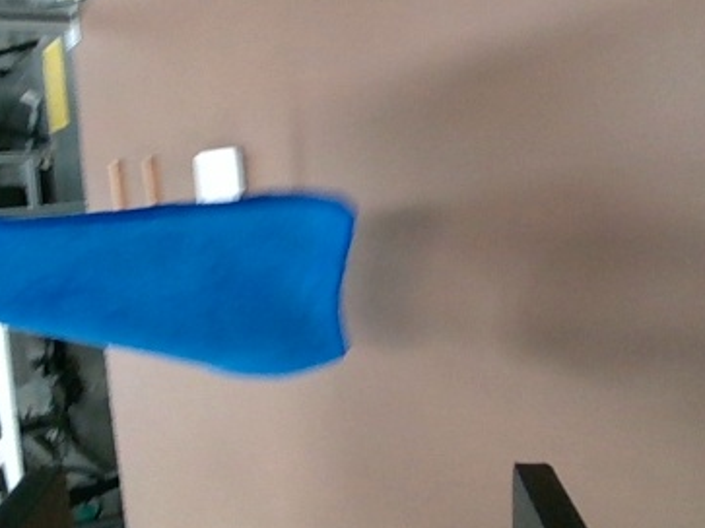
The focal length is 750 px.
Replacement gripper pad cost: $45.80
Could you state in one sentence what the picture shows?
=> The picture shows a robot gripper's view of a blue, fabric-like item above a tan surface, with a small white object nearby.
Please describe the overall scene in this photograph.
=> A bright blue item extends from the left over a plain, pinkish-tan surface, with a small white object and two thin, light-coloured pieces beside it. Soft shadows fall across the surface, and dark gripper parts appear at the bottom edge. Along the left side, a cluttered background with a yellow item is visible.
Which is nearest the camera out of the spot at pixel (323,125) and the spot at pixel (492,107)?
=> The spot at pixel (492,107).
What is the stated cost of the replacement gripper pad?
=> The stated cost of the replacement gripper pad is $45.80.
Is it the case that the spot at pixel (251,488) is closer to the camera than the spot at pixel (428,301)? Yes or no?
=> No.
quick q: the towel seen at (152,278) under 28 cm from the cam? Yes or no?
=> No.
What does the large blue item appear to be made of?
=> Fabric, by its appearance.
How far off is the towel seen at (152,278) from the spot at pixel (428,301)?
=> 25.5 cm.
